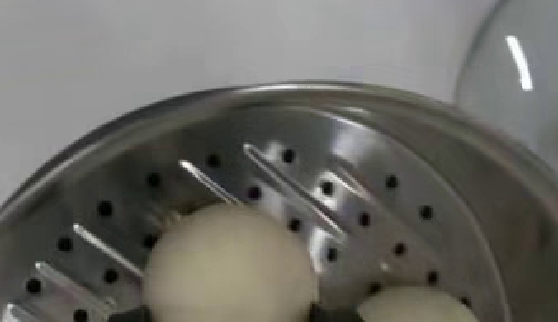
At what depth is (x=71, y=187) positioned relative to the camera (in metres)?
0.220

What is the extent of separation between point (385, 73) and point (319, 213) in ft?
0.670

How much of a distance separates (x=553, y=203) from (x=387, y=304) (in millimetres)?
84

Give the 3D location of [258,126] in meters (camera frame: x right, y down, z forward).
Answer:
(-0.010, -0.015, 0.245)

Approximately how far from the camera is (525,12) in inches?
18.34

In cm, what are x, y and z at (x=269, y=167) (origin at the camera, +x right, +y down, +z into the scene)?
(-0.5, 0.3, 25.0)

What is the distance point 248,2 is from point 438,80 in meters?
0.162

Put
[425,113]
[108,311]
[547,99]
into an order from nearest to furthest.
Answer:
[425,113] → [108,311] → [547,99]

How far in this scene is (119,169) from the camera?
22.8 cm

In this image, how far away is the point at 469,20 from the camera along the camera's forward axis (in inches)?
17.79

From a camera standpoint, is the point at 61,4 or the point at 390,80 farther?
the point at 390,80

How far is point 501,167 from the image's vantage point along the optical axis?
0.212 metres

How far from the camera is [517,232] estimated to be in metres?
0.268

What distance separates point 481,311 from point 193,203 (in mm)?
162

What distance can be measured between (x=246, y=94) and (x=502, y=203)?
152mm

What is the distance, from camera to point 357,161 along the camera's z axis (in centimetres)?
26.4

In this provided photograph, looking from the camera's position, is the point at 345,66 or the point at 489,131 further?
the point at 345,66

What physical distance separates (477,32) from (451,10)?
0.029 m

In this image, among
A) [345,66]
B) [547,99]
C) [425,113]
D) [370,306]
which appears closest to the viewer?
[425,113]

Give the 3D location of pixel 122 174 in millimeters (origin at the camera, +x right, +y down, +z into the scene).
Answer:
(-68, 6, 229)

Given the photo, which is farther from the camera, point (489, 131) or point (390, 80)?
point (390, 80)

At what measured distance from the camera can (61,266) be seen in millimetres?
224

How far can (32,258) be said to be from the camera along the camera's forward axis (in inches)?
8.53
